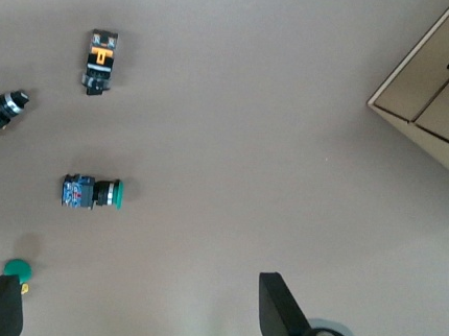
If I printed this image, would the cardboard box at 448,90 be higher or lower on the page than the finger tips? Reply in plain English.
In the image, the cardboard box at 448,90 appears higher than the finger tips.

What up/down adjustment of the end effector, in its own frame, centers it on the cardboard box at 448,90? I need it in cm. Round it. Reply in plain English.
Nudge it 7 cm up.

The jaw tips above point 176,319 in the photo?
Yes.

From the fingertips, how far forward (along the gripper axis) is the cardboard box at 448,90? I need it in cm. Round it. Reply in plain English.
About 29 cm, forward only.

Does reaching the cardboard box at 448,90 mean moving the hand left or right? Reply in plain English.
Right, as far as I can tell.

